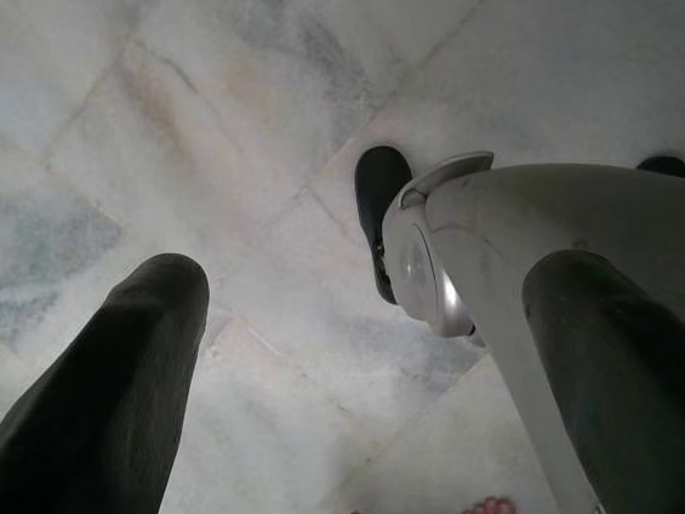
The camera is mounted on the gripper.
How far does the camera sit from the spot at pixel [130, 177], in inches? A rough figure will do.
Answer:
about 23 in
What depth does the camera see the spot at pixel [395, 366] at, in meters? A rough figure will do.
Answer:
about 0.63 m
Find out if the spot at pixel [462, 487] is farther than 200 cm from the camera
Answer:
no
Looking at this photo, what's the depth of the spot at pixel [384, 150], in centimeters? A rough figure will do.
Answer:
about 56 cm
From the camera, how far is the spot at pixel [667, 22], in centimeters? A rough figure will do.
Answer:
about 53 cm
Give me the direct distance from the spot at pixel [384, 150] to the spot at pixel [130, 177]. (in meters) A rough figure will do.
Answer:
about 0.30 m
